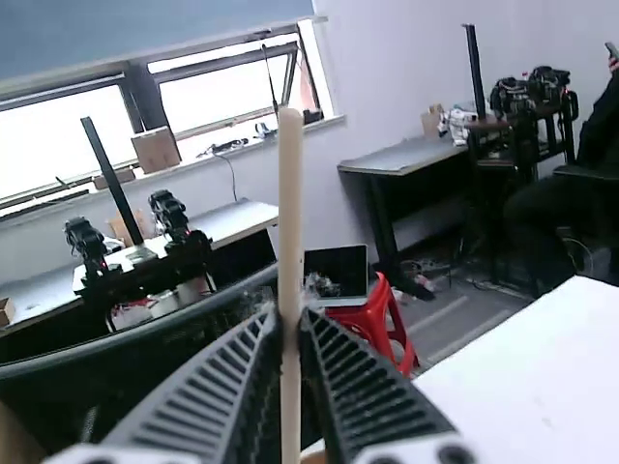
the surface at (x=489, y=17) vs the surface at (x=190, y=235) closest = the surface at (x=190, y=235)
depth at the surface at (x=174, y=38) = 2.0 m
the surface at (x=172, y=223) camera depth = 1.2 m
